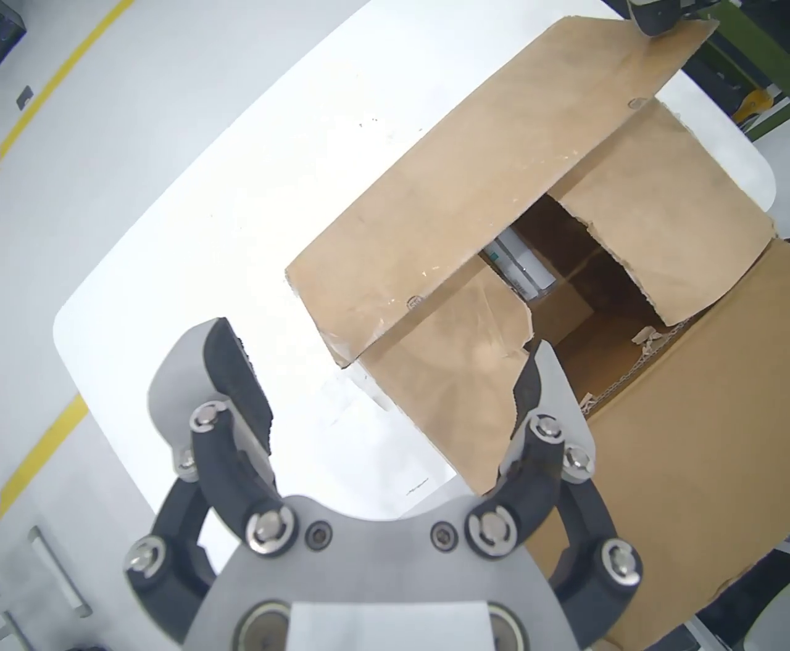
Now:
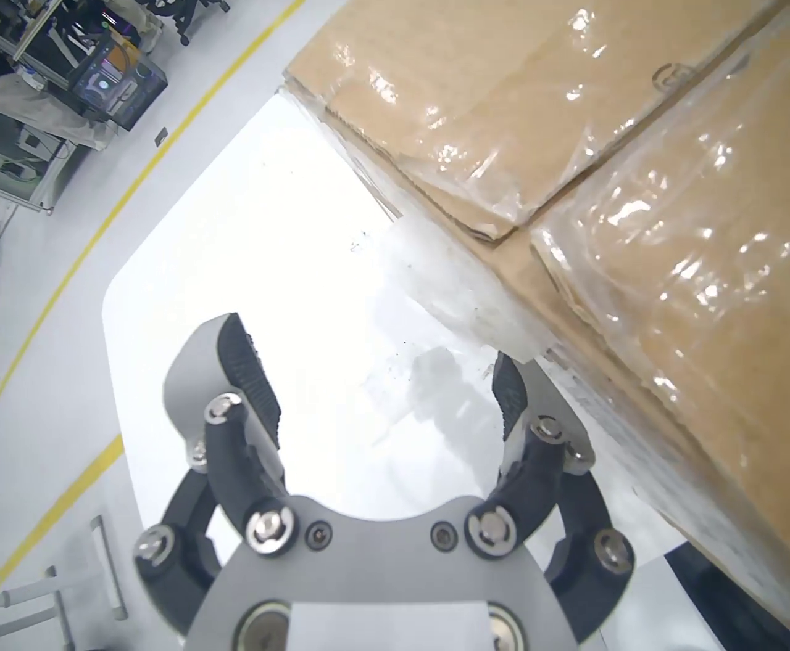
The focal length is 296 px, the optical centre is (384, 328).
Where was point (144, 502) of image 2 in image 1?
[153, 494]
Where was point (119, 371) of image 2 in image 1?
[94, 397]
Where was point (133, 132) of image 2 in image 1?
out of view
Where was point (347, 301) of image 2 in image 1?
[303, 334]
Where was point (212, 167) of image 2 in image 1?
[155, 208]
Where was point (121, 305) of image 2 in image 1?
[77, 337]
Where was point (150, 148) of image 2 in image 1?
[13, 111]
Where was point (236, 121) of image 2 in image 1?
[118, 83]
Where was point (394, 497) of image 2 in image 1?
[348, 451]
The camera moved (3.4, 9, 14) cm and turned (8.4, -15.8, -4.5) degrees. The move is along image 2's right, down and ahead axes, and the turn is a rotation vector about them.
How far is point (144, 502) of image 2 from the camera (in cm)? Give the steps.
Match in image 1: (153, 494)
Lens distortion: too large to triangulate
Depth by eye ≈ 33.1 cm
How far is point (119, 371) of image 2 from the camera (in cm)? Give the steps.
Match in image 1: (94, 397)
Lens distortion: too large to triangulate
Depth by eye ≈ 39.8 cm
